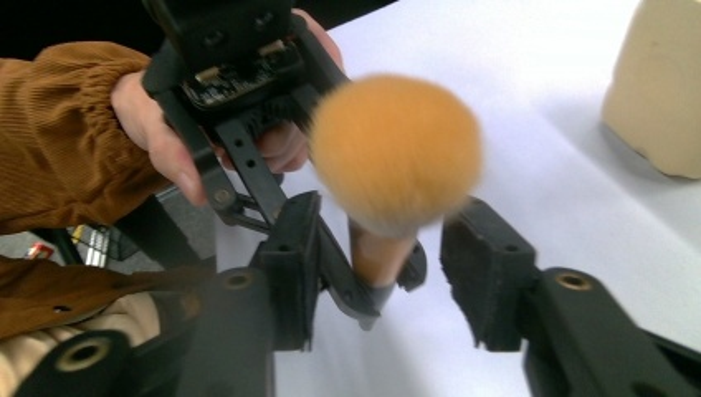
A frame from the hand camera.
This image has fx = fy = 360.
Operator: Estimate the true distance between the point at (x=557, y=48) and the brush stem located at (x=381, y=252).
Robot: 32.9cm
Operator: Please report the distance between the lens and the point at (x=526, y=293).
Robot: 6.8cm
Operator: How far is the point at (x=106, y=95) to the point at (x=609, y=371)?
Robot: 26.3cm
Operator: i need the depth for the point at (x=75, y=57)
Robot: 22.9cm
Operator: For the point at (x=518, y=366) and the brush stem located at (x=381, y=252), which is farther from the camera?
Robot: the point at (x=518, y=366)
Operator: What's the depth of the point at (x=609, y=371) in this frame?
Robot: 4.6cm
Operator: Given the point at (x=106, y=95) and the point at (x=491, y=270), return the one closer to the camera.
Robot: the point at (x=491, y=270)
